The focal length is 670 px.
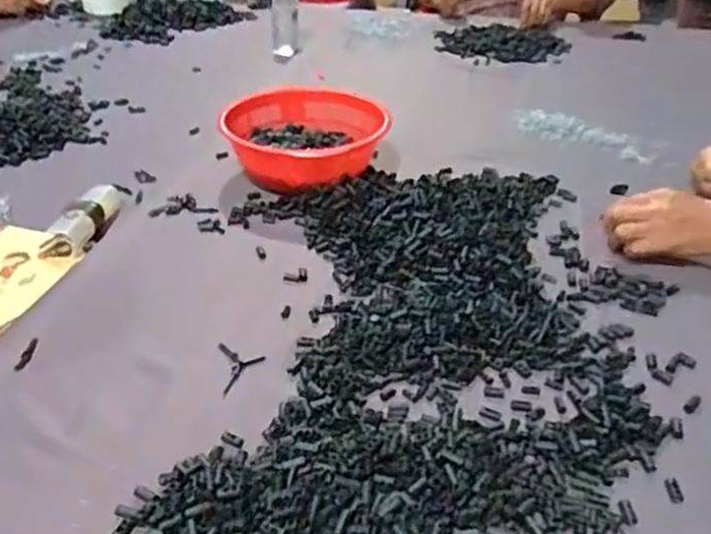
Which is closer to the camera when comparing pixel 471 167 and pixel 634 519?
pixel 634 519

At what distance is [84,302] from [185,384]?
0.197 metres

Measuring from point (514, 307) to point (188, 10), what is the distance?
5.039 ft

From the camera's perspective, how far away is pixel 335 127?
1.125 m

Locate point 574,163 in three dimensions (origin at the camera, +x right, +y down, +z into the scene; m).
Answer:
(0.343, -0.162, 1.097)

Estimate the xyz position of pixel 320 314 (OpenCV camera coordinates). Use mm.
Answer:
(-38, 51, 721)

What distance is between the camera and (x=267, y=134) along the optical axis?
1.026 meters

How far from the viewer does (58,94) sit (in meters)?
1.367

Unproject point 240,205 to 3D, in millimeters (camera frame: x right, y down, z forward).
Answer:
(-160, -84, 927)

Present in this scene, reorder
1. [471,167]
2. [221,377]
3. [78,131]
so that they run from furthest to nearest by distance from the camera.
[78,131], [471,167], [221,377]

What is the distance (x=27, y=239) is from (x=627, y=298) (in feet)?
2.410

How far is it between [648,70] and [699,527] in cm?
121.3

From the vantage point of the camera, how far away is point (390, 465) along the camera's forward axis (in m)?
0.539

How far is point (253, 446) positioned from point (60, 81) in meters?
1.179

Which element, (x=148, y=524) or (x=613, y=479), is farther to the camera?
(x=613, y=479)

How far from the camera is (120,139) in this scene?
119.1cm

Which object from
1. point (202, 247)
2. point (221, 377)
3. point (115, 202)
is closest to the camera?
point (221, 377)

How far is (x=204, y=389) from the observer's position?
2.033 ft

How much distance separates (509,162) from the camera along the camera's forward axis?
3.581 ft

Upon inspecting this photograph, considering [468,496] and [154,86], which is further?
[154,86]

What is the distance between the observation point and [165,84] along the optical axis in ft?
4.778

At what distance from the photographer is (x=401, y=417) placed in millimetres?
601

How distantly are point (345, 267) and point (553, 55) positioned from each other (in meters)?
1.037
